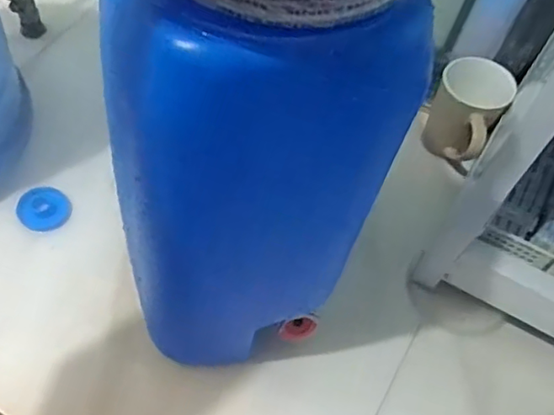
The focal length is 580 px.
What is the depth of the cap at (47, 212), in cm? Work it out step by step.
Endpoints: (15, 209), (72, 209)
Real span ≈ 6.5 cm
Span in pixels = 72 − 15 = 57 px
Depth = focal length × real span ÷ span in pixels = 580 × 6.5 ÷ 57 = 66.1 cm
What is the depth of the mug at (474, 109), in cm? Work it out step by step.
Endpoints: (487, 58), (449, 160)
Real span ≈ 12.6 cm
Span in pixels = √((487 − 449)² + (160 − 58)²) = 109 px
Depth = focal length × real span ÷ span in pixels = 580 × 12.6 ÷ 109 = 67.0 cm
